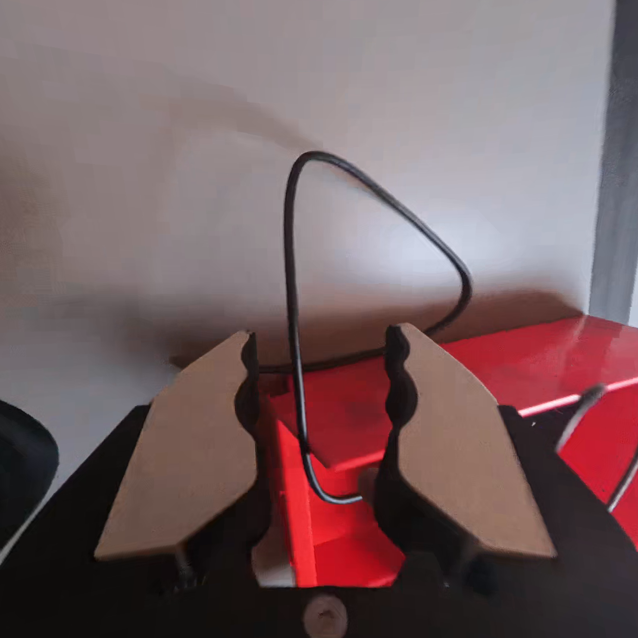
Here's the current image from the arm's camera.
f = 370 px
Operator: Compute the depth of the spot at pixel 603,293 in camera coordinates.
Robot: 12.5in
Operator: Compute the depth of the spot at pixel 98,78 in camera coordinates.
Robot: 6.9in
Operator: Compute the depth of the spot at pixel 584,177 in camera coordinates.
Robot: 10.6in
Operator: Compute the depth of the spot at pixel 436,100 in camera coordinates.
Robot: 8.7in
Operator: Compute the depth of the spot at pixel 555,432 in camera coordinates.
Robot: 9.1in
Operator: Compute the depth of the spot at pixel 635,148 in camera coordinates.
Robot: 10.7in
